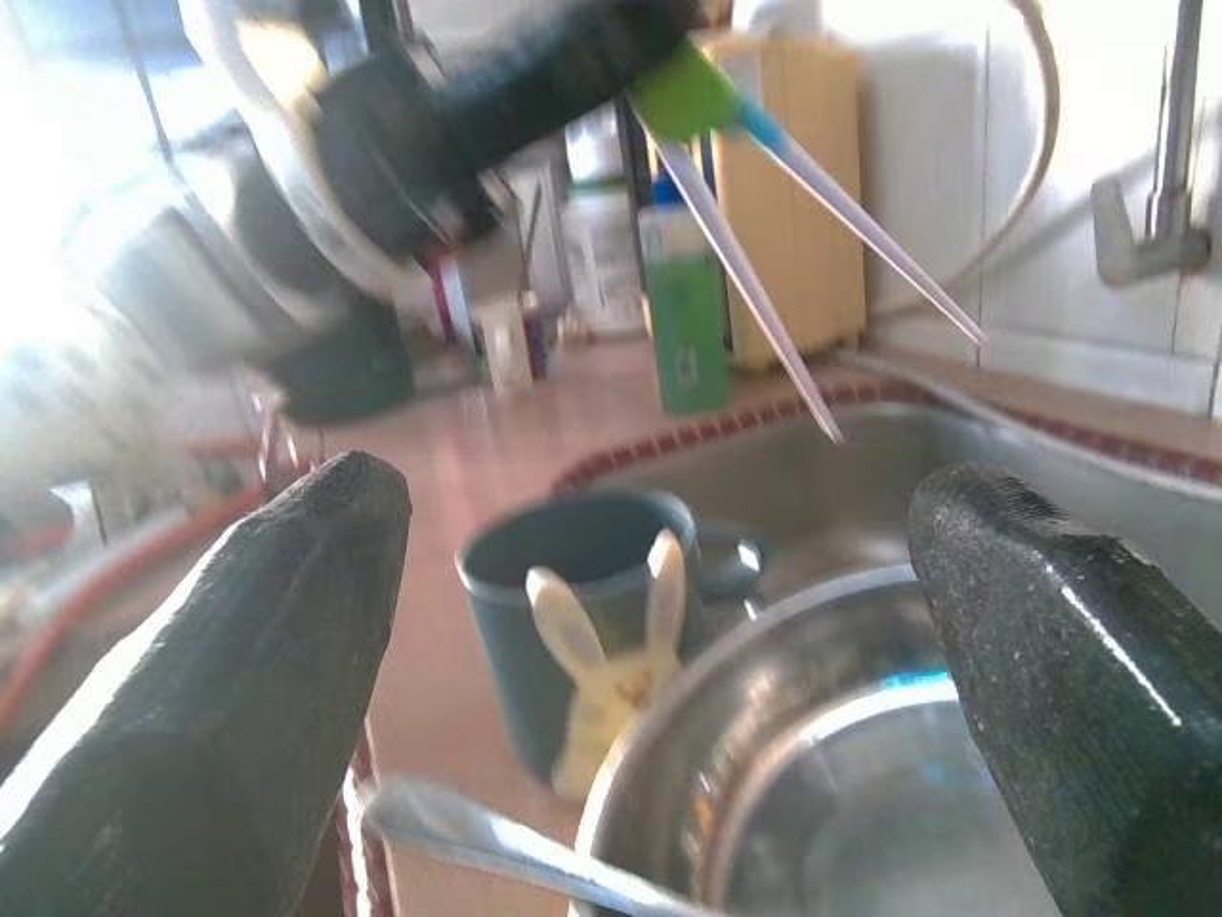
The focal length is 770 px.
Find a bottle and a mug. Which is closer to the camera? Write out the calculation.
Bottle: pixel (684, 287), depth ≈ 62.8 cm
Mug: pixel (541, 717), depth ≈ 26.1 cm
Comparison: 26.1 < 62.8
Answer: mug
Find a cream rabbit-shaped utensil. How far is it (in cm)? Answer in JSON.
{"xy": [613, 686], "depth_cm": 24.9}
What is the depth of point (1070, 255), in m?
0.571
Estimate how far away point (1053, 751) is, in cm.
6.8
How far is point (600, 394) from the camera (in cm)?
77.3
